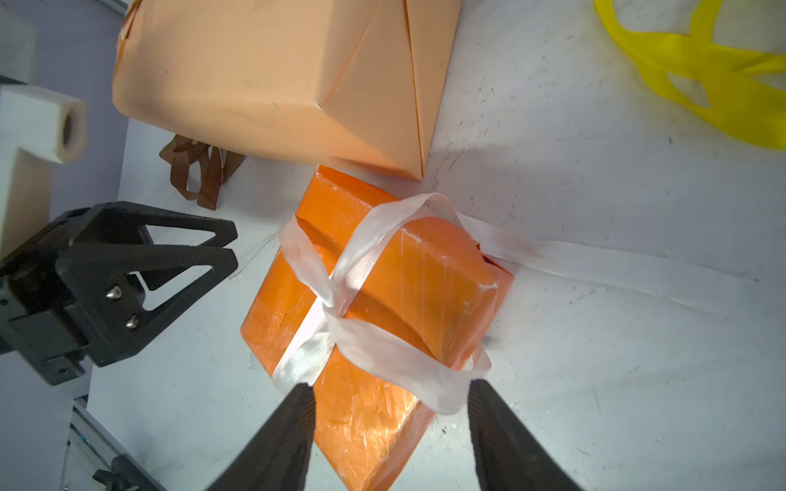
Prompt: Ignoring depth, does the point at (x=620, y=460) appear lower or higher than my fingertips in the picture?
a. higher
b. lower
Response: b

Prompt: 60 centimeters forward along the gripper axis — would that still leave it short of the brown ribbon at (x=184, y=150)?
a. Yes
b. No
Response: b

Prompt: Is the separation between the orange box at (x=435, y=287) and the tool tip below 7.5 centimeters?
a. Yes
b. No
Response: a

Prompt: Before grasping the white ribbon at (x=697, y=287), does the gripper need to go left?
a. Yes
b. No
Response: b

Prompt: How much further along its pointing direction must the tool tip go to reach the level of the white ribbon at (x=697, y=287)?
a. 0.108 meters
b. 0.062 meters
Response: b

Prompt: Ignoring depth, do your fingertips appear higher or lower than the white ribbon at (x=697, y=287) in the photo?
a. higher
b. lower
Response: b

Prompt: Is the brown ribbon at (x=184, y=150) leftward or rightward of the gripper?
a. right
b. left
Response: b

